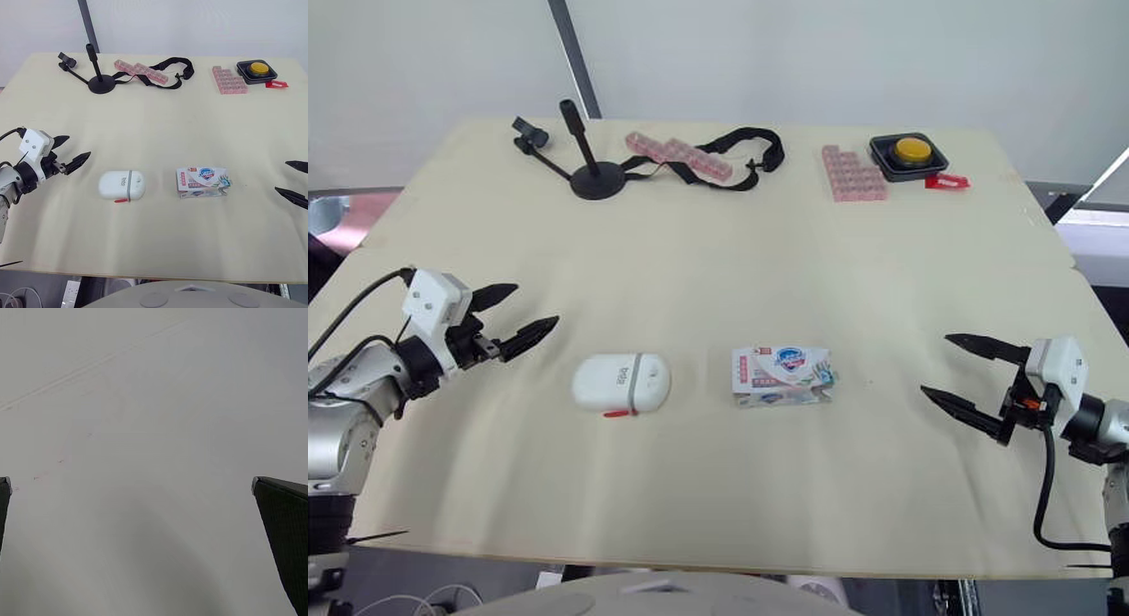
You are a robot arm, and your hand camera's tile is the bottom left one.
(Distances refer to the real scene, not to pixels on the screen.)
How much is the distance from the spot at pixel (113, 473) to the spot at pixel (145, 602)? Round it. Approximately 0.06 meters
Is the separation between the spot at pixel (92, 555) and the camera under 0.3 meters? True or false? True
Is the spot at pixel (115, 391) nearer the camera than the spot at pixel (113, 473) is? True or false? False
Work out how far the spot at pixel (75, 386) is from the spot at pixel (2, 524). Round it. Approximately 0.15 meters
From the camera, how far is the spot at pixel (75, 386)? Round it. Approximately 0.22 meters
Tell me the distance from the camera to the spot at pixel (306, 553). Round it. Approximately 0.08 meters
